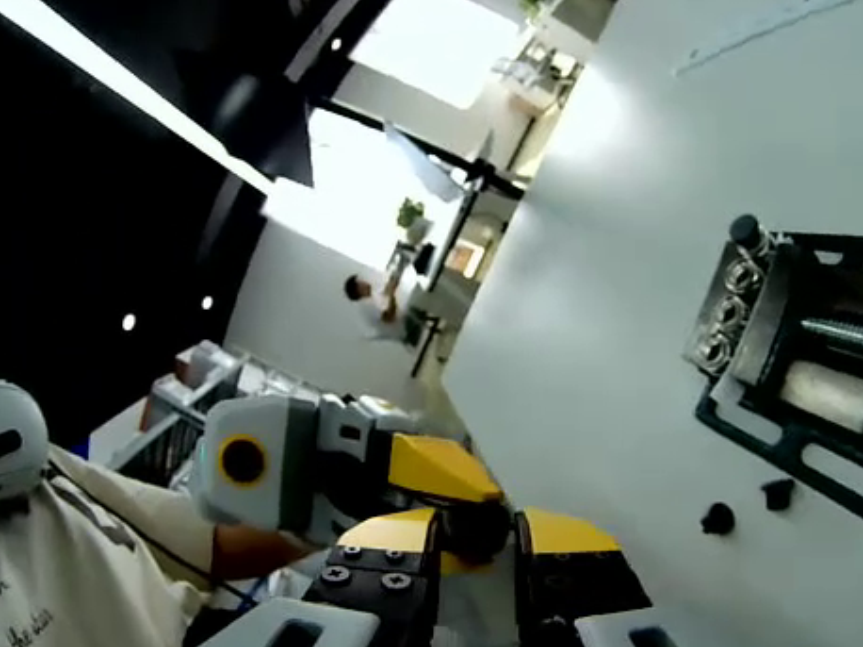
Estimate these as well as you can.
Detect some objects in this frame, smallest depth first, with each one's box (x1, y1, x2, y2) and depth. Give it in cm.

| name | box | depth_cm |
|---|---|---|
| small black plastic part | [761, 479, 795, 511] | 14.1 |
| small black plastic part | [701, 502, 735, 536] | 16.6 |
| small black plastic part | [729, 213, 761, 251] | 17.0 |
| green potted plant | [396, 198, 430, 245] | 348.8 |

